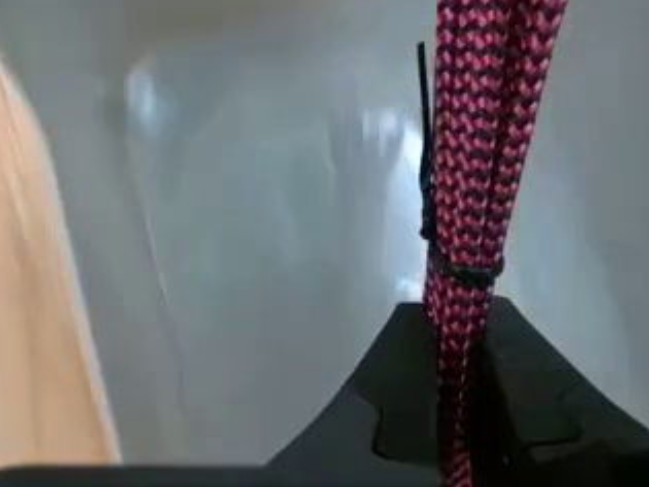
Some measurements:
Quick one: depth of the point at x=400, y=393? 7.3 centimetres
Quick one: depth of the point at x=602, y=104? 18.6 centimetres
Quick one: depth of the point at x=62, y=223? 18.3 centimetres
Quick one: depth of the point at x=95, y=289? 18.2 centimetres
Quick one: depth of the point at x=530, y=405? 6.9 centimetres
